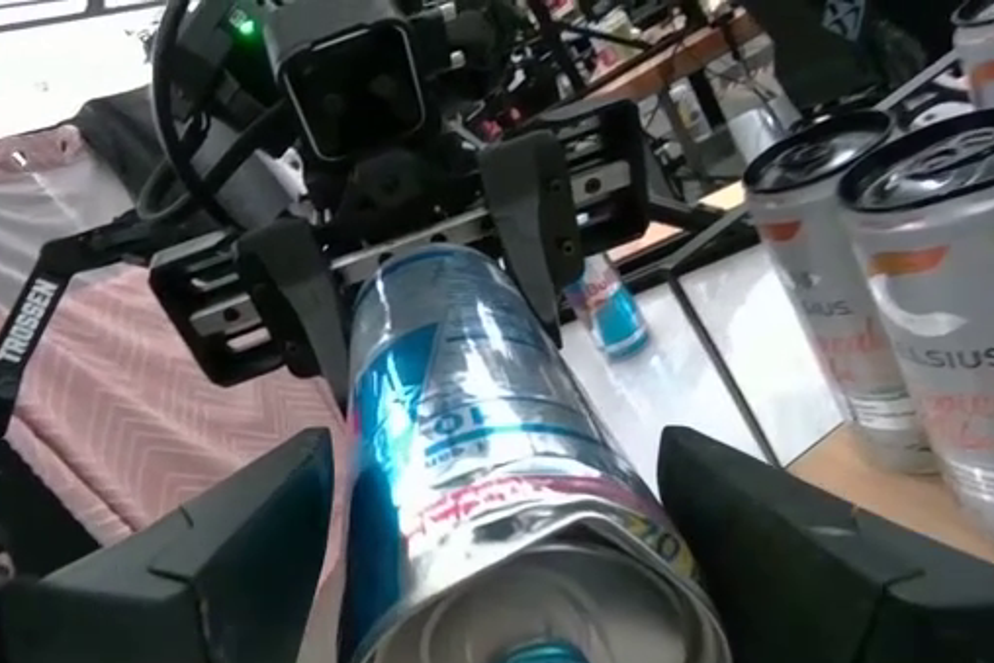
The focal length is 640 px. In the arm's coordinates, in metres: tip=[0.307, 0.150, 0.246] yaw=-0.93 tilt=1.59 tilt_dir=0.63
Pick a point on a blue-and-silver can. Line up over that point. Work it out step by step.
Blue-and-silver can: at (525, 597)
Where the gripper would land: (502, 457)
Error right in the image: about 0.001 m
Error up in the image: about -0.037 m
Image right, in the arm's axes = (cos(yaw), sin(yaw)) = (cos(-0.93), sin(-0.93)) = (0.598, -0.802)
Image up, in the arm's axes = (-sin(yaw), cos(yaw)) = (0.802, 0.598)
Move = error right * image right + error up * image up = 0.001 * (0.598, -0.802) + (-0.037) * (0.802, 0.598) = (-0.029, -0.023) m
Target = tip + move = (0.307, 0.150) + (-0.029, -0.023) = (0.278, 0.127) m
Length of the move = sqrt((-0.029)^2 + (-0.023)^2) = 0.037 m
Lined up before moving (within 0.02 m)? 0.037 >= 0.02, so no
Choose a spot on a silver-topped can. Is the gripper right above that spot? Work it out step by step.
Silver-topped can: at (942, 194)
Where the gripper would land: (502, 457)
Error right in the image: about 0.133 m
Error up in the image: about 0.095 m
Image right, in the arm's axes = (cos(yaw), sin(yaw)) = (cos(-0.93), sin(-0.93)) = (0.598, -0.802)
Image up, in the arm's axes = (-sin(yaw), cos(yaw)) = (0.802, 0.598)
Move = error right * image right + error up * image up = 0.133 * (0.598, -0.802) + 0.095 * (0.802, 0.598) = (0.156, -0.050) m
Target = tip + move = (0.307, 0.150) + (0.156, -0.050) = (0.463, 0.100) m
Length of the move = sqrt(0.156^2 + (-0.050)^2) = 0.164 m
Lined up (within 0.02 m)? 0.164 >= 0.02, so no
